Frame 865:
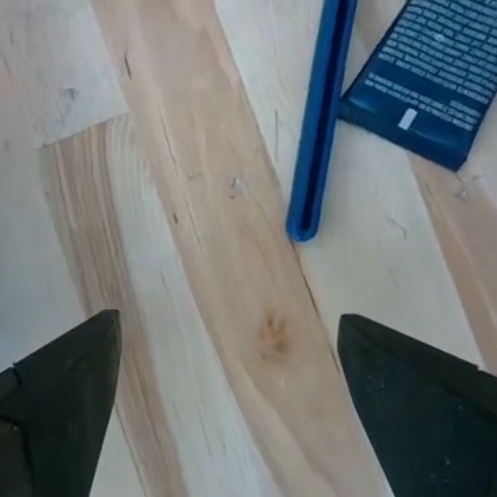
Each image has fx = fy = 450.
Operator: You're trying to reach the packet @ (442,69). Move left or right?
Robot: right
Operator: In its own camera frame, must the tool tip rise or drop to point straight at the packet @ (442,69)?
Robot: up
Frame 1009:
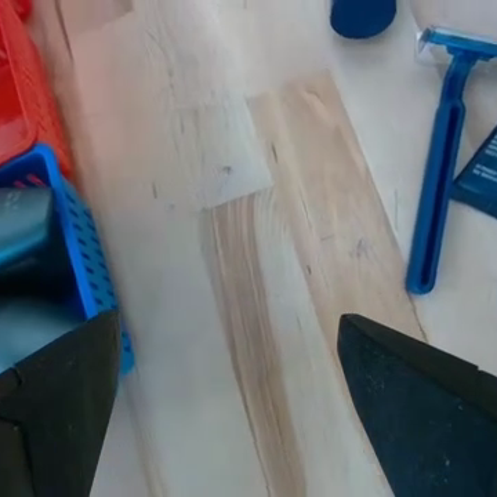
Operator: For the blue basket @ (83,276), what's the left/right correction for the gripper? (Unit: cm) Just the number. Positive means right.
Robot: -5.3
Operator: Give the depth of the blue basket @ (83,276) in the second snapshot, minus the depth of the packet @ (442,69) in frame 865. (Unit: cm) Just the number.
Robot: 3.2
